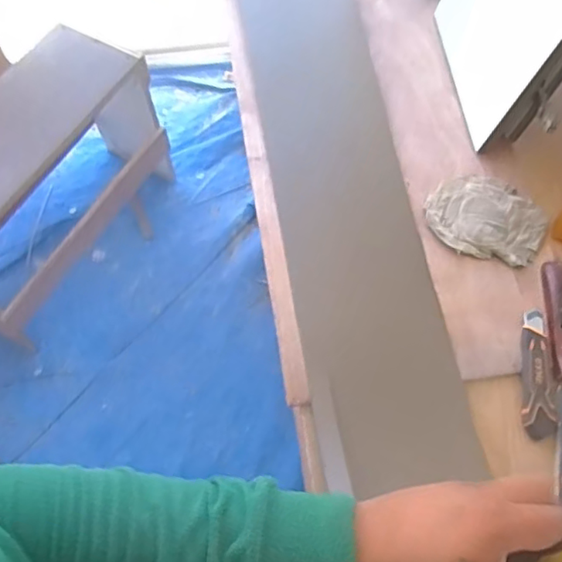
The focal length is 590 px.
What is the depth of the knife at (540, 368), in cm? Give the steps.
Edge pixels: (536, 310), (539, 441)
Real size across the view ≈ 18.9 cm
Apparent size = sqrt((539 - 536)^2 + (441 - 310)^2) = 131 px
Distance = focal length * real size / apparent size = 590 * 18.9 / 131 = 85.1 cm
